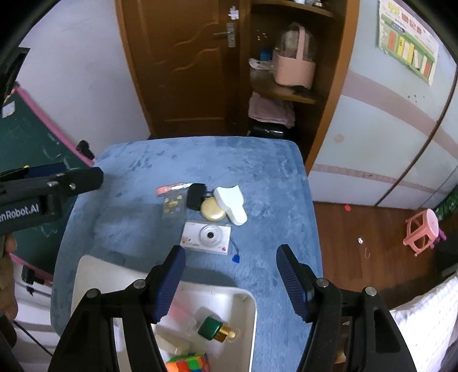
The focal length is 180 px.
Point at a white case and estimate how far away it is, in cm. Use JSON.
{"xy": [231, 205], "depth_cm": 33.6}
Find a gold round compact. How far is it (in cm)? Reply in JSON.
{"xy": [212, 211], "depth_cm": 34.4}
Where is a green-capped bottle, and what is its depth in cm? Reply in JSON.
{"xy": [213, 328], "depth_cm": 21.3}
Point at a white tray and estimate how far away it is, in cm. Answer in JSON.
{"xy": [88, 274], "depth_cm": 23.0}
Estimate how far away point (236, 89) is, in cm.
109.3
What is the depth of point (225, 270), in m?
0.30
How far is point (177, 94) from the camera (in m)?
1.13
